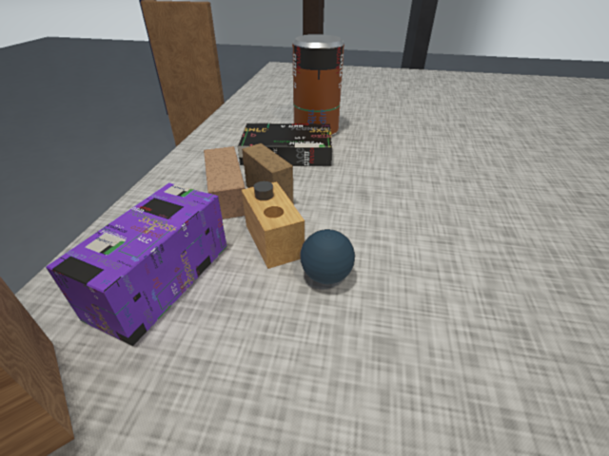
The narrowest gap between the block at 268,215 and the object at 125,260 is 24 mm.
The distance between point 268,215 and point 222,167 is 97 mm.
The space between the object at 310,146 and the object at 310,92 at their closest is 5 mm.
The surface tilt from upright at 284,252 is 0°.
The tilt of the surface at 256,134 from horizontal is 0°.
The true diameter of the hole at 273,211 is 17 mm.
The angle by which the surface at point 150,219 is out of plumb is 90°.
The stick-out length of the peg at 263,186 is 9 mm.
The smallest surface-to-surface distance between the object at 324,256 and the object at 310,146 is 163 mm.
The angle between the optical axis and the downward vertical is 51°.
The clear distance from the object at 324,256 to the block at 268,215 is 6 mm.
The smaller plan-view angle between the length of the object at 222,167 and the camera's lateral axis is 75°.
